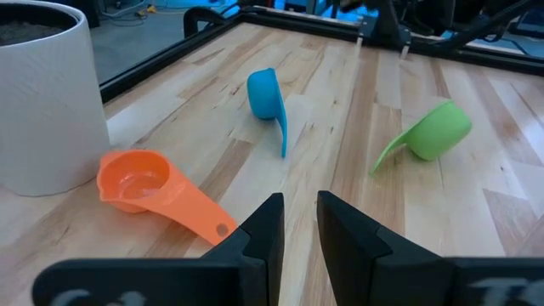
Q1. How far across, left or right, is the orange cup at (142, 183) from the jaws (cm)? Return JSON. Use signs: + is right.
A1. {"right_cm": -13.8}

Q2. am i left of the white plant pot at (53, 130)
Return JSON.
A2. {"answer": false}

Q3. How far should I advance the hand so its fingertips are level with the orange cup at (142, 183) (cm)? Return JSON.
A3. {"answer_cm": 14.3}

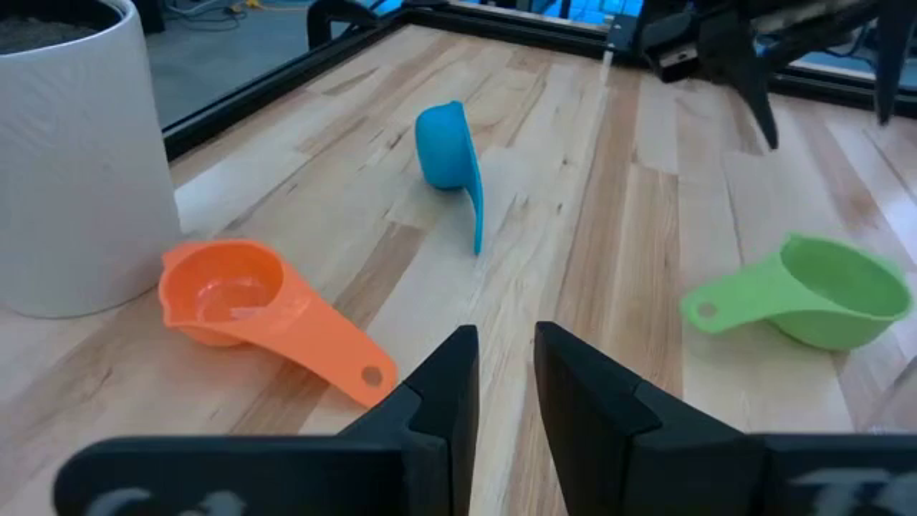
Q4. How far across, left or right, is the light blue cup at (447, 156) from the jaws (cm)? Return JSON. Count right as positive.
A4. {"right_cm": -2.2}

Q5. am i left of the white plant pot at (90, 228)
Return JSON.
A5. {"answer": false}

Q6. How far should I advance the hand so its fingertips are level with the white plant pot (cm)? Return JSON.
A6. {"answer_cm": 12.5}

